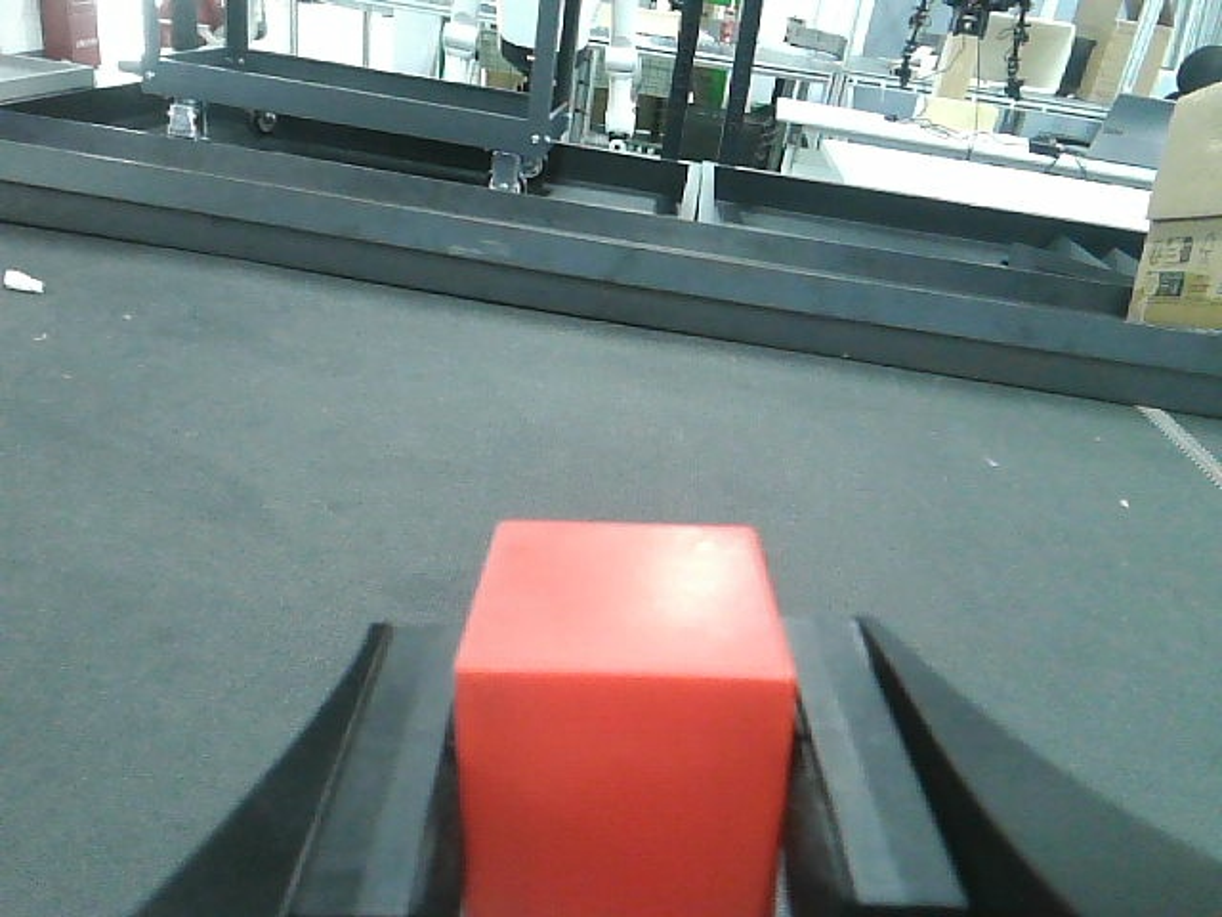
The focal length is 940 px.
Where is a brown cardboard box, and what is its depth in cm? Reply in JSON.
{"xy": [1184, 251], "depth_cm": 99.1}
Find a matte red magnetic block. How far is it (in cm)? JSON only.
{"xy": [625, 717], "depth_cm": 9.2}
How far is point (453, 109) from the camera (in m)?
1.528
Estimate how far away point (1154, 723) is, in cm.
50.5
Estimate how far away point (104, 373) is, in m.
0.682
